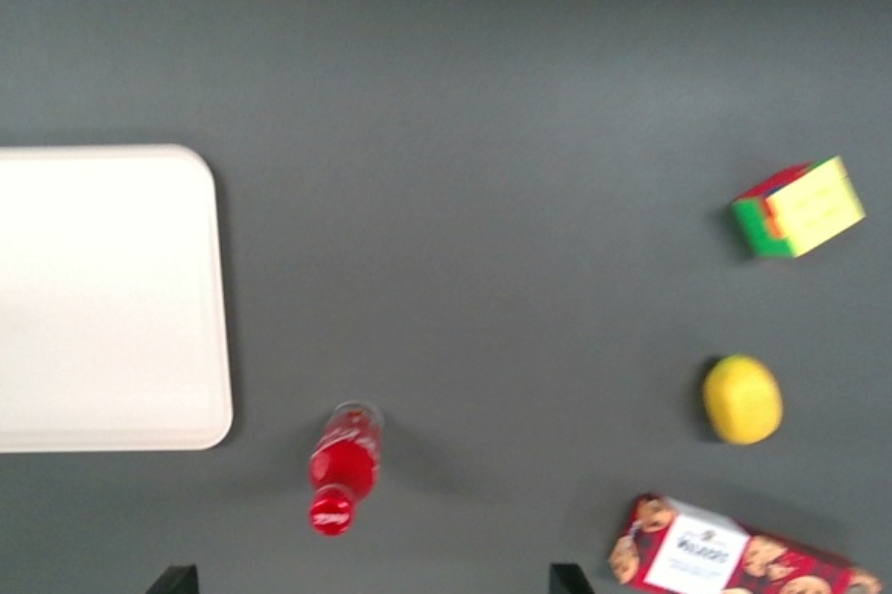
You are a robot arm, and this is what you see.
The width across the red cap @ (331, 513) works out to 2.7 cm.
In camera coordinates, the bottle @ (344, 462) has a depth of 42.1 cm.
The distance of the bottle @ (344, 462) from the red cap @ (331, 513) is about 4.6 cm.
